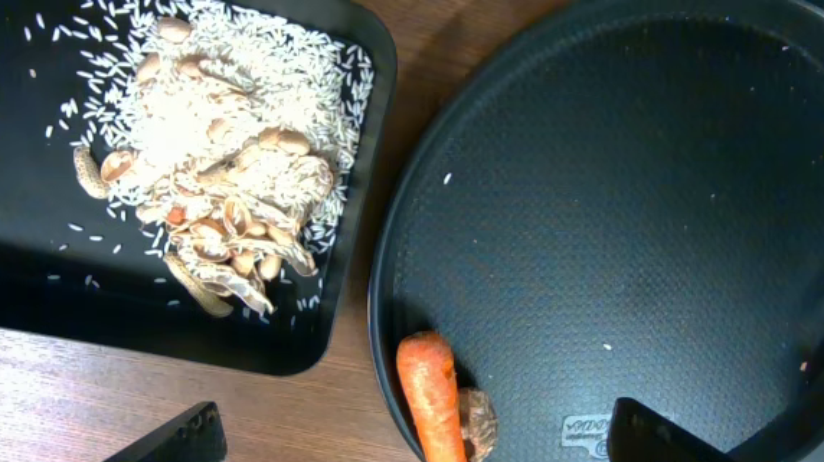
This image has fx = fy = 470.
The camera sees the carrot at (424, 353) at a depth of 10.4 inches.
The camera sees the shallow black tray at (20, 195) at a depth of 9.6 inches.
To bring the tool in line with the shallow black tray at (20, 195), nudge it left.
Taken left-right from the claw, the carrot at (424, 353) is located 0.1 inches right.
